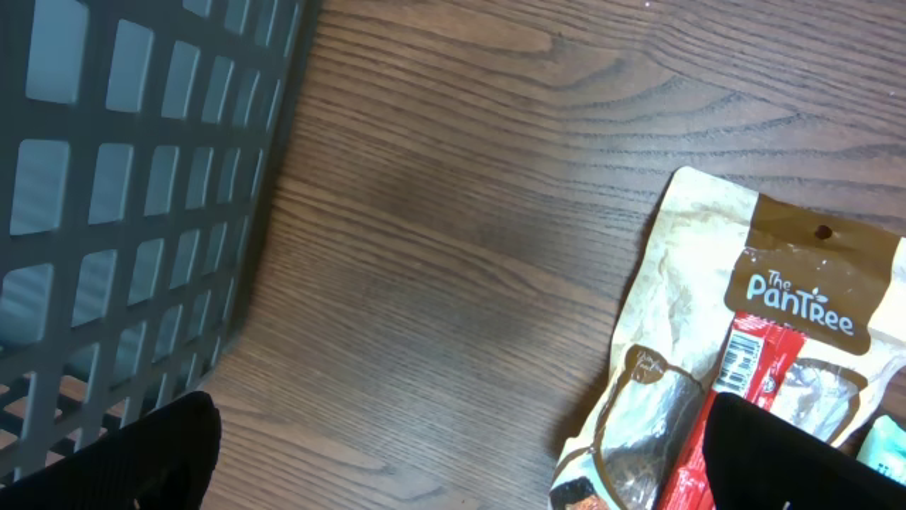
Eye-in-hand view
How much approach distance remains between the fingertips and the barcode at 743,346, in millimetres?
113 mm

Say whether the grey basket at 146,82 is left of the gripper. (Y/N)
Y

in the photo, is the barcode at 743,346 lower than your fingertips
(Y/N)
N

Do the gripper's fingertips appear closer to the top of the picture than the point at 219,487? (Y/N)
Y

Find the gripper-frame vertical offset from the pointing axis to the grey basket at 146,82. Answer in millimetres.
up 59 mm

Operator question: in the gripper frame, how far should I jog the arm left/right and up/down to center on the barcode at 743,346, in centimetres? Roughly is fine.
right 14 cm, down 7 cm

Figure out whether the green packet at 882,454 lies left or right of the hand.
right

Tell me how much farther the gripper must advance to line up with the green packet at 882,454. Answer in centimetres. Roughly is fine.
10 cm

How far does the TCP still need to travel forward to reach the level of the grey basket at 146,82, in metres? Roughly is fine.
0.08 m

